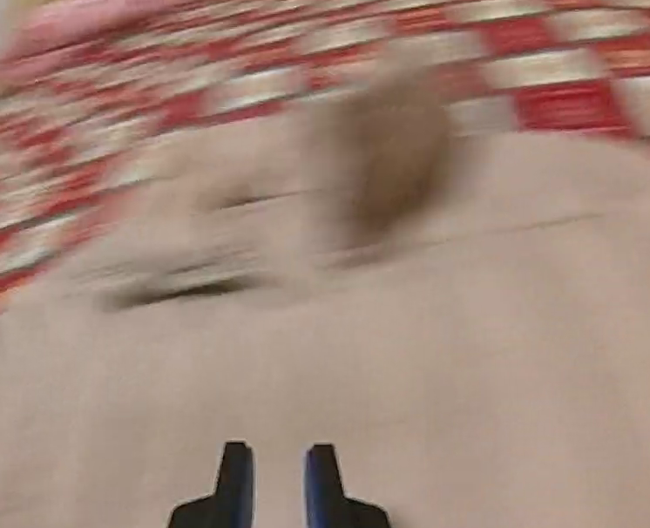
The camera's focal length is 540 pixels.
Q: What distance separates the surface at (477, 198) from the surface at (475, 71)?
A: Approximately 0.242 metres.
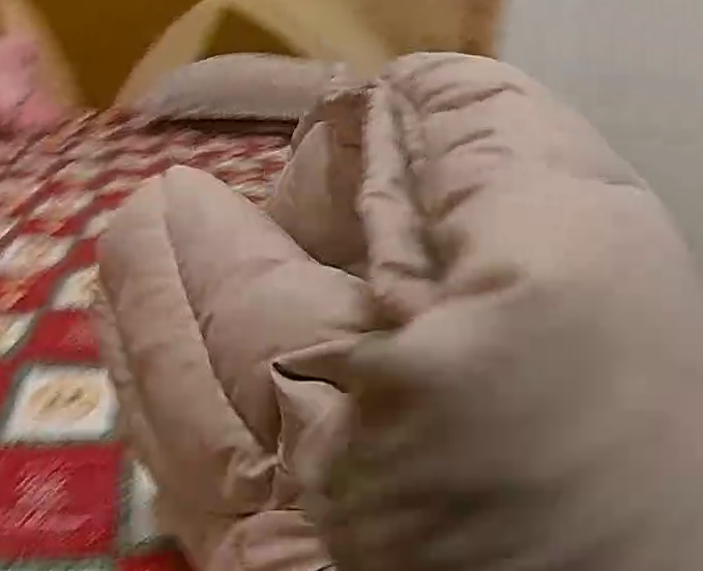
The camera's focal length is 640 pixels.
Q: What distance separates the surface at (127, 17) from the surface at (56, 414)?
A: Approximately 1.356 metres.
